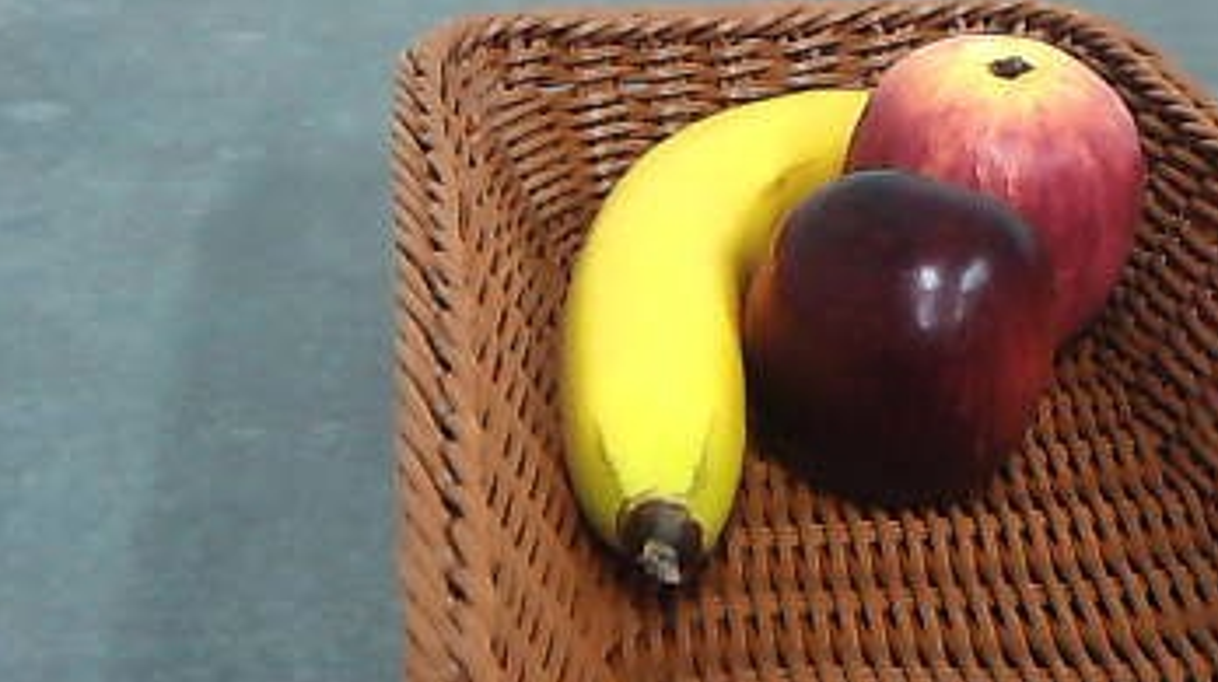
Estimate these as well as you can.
Q1. A guess about which side of the dark maroon apple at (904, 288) the banana is on turned out incorrect. Which side was guessed, right or left?
A1. Right.

Q2. After a 90-degree counterclockwise rotation of the image, is the banana positioned below or above the dark maroon apple?
A2. Below.

